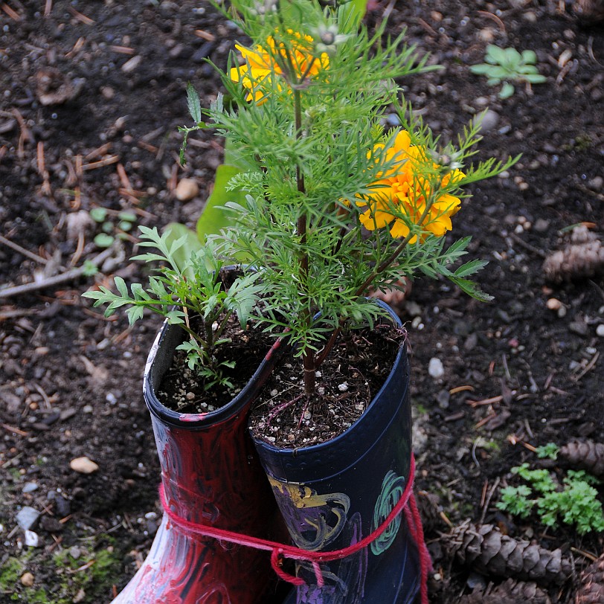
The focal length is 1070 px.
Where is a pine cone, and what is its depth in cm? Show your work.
Pixel: (506, 556)
Edge pixels: (446, 538), (570, 573)
Size in the image = sqrt((570 - 446)^2 + (573 - 538)^2) = 129 px
True size ≈ 10.0 cm
Depth = focal length * true size / size in the image = 1070 * 10.0 / 129 = 82.9 cm
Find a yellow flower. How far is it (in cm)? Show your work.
Pixel: (408, 193)
Edge pixels: (396, 135), (422, 240)
Size in the image = sqrt((422 - 396)^2 + (240 - 135)^2) = 108 px
True size ≈ 5.9 cm
Depth = focal length * true size / size in the image = 1070 * 5.9 / 108 = 58.5 cm
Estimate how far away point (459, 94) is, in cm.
109.9
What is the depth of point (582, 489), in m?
0.867
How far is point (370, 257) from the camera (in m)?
0.622
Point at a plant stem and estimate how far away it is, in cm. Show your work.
Pixel: (303, 254)
Edge pixels: (294, 89), (310, 395)
Size in the image = sqrt((310 - 294)^2 + (395 - 89)^2) = 306 px
True size ≈ 17.8 cm
Depth = focal length * true size / size in the image = 1070 * 17.8 / 306 = 62.2 cm
